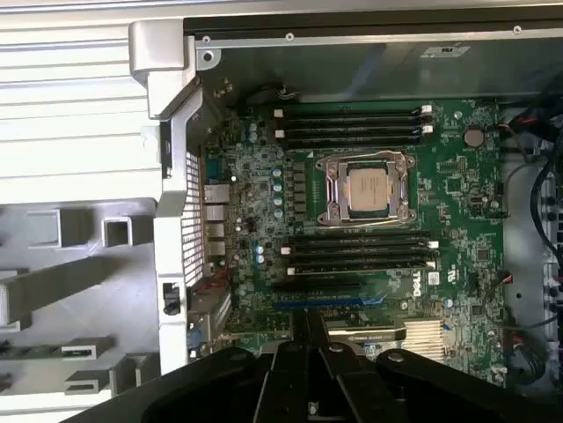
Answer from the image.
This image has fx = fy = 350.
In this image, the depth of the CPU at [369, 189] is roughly 350 millimeters.
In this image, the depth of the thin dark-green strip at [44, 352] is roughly 361 millimeters.
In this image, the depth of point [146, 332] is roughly 375 millimeters.
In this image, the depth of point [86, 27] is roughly 377 millimeters.
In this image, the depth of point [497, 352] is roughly 356 millimeters.
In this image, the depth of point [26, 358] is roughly 357 millimeters.
